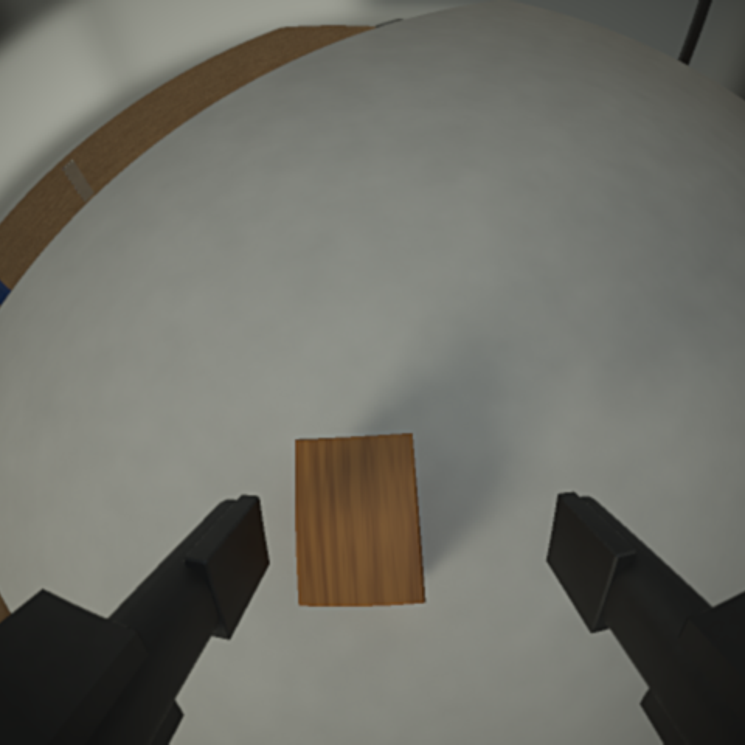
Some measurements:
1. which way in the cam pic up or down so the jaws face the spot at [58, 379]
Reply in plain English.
The gripper, to aim squarely at the spot at [58, 379], must move in the image up.
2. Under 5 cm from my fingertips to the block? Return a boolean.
true
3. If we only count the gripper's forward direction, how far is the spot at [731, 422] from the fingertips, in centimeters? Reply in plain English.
The forward distance from the fingertips along the gripper's pointing direction to the spot at [731, 422] is 8.5 cm.
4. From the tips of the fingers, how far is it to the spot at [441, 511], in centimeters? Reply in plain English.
Measured from the fingertips, the spot at [441, 511] is 7.7 cm away.
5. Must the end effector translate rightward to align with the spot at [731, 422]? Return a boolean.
true
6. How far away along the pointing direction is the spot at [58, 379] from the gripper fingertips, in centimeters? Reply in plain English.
The approach depth from the fingertips to the spot at [58, 379] is about 10.6 cm.
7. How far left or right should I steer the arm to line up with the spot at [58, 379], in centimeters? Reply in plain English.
Seen from the wrist camera, the spot at [58, 379] is offset from the fingertips by 25.1 cm to the left.
